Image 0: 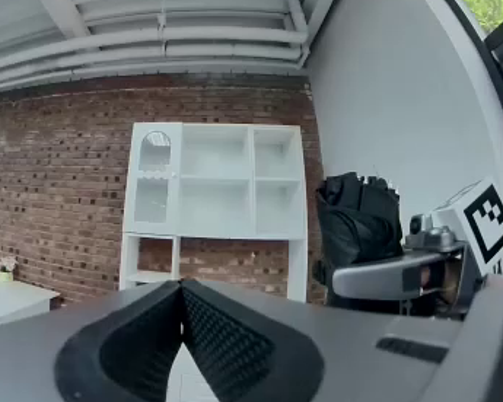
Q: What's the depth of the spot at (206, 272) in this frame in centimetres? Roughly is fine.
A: 140
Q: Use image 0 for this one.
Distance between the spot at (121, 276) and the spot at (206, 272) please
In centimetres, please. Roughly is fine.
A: 55
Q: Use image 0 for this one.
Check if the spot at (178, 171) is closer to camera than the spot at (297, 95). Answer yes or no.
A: Yes
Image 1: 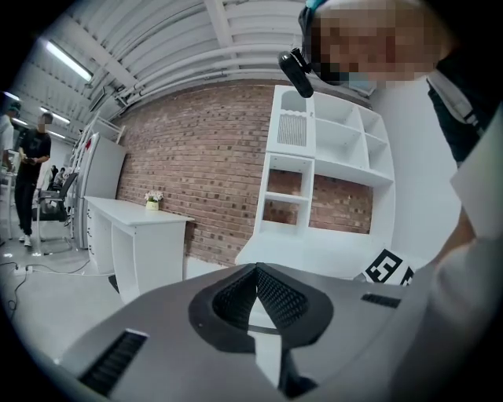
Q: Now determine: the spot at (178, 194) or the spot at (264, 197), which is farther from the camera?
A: spot at (178, 194)
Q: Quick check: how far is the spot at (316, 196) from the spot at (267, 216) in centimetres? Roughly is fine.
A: 44
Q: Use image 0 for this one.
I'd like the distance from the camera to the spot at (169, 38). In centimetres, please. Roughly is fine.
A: 109
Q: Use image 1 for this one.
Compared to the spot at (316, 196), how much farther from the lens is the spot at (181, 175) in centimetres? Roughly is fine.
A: 16
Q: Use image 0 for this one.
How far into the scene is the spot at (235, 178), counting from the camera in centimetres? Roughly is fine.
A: 119
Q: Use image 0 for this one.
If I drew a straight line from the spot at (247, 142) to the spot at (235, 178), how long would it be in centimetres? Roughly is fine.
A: 25
